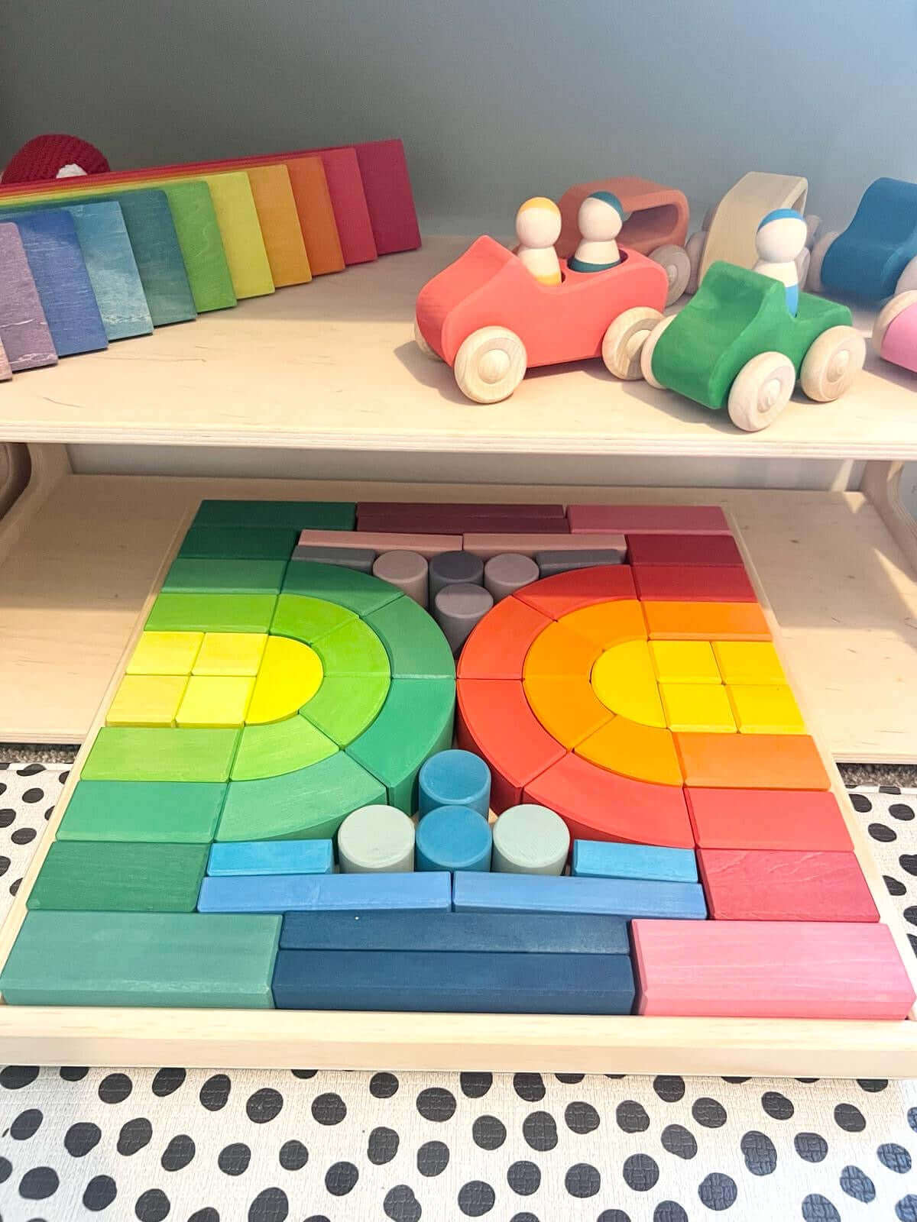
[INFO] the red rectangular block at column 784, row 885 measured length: 8 centimeters.
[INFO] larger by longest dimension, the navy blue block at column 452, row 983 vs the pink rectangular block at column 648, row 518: The navy blue block.
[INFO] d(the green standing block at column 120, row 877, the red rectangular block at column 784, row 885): 29 centimeters.
